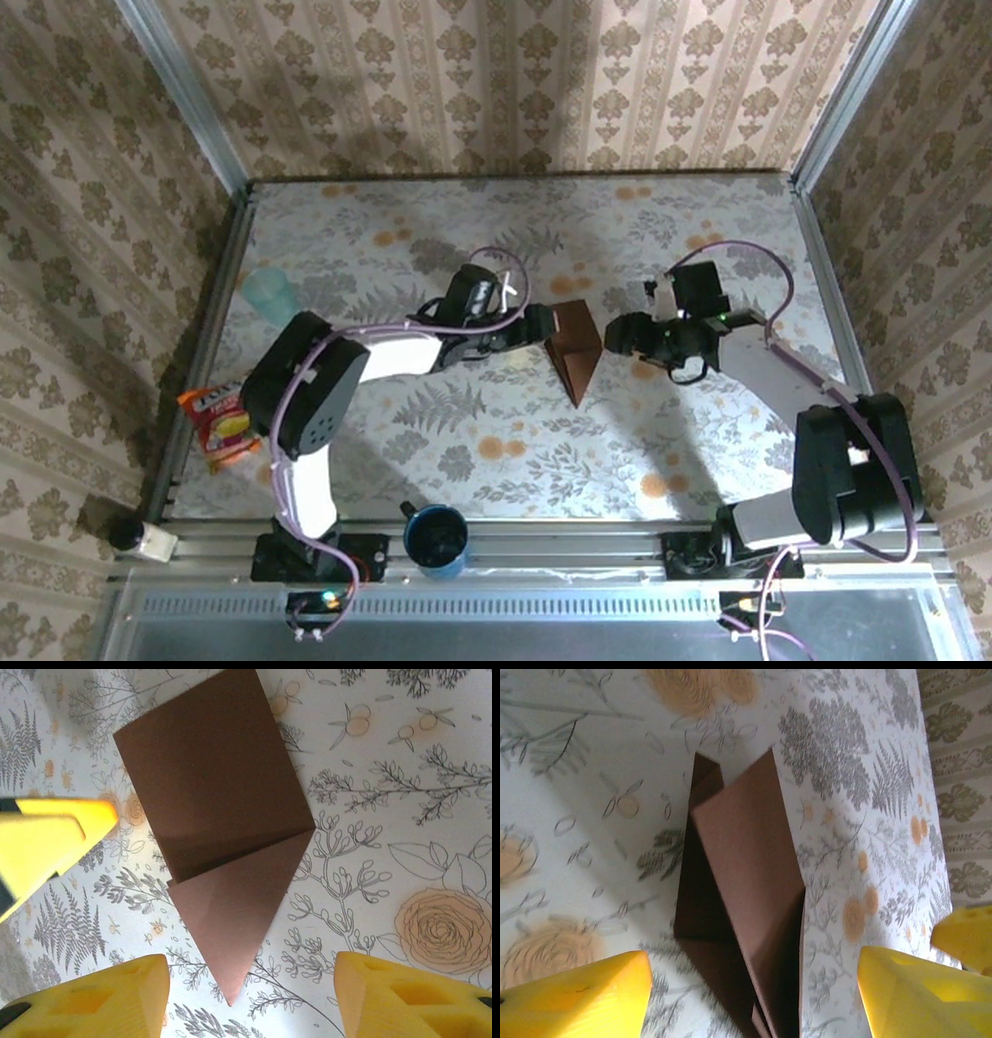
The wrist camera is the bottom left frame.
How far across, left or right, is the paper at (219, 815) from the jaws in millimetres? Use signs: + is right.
-17

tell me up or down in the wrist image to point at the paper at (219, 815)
up

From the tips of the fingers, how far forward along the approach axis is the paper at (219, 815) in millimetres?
99

